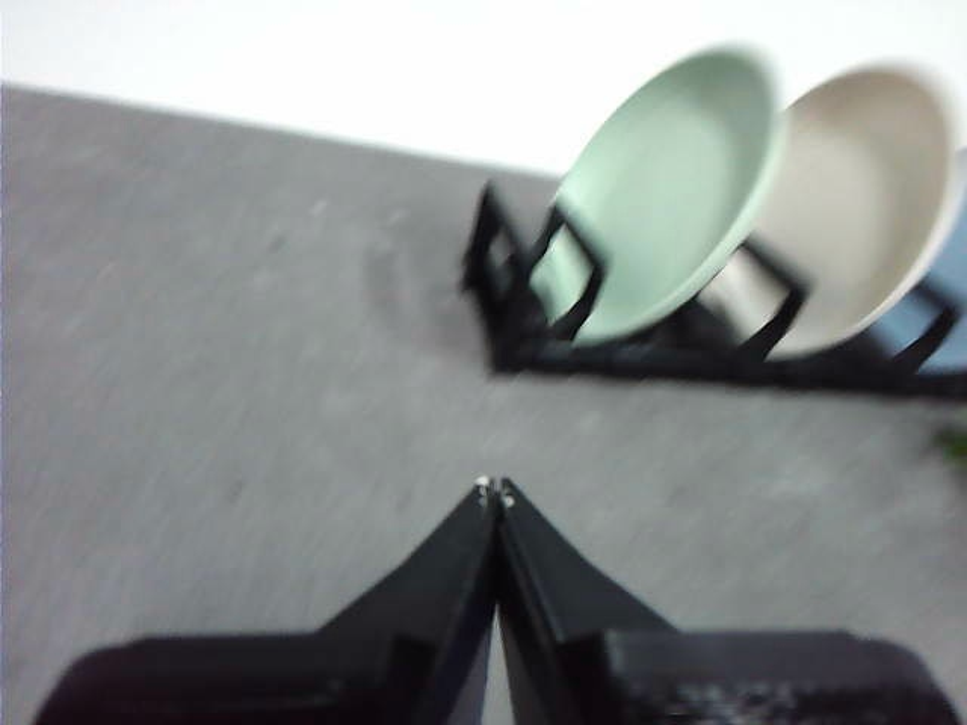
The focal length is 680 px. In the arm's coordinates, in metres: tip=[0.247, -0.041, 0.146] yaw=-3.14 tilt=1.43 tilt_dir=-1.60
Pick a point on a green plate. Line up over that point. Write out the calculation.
Green plate: pixel (667, 189)
Spot straight below the gripper: below the image
Offset right in the image ~ 0.120 m
Offset up in the image ~ 0.355 m
Image right, in the arm's axes = (cos(yaw), sin(yaw)) = (cos(-3.14), sin(-3.14)) = (-1.000, -0.002)
Image up, in the arm's axes = (-sin(yaw), cos(yaw)) = (0.002, -1.000)
Move = offset right * image right + offset up * image up = 0.120 * (-1.000, -0.002) + 0.355 * (0.002, -1.000) = (-0.119, -0.355) m
New position = tip + move = (0.247, -0.041) + (-0.119, -0.355) = (0.128, -0.396) m
Length of the move = sqrt((-0.119)**2 + (-0.355)**2) = 0.374 m
Already lined up (within 0.02 m)? 0.374 >= 0.02, so no
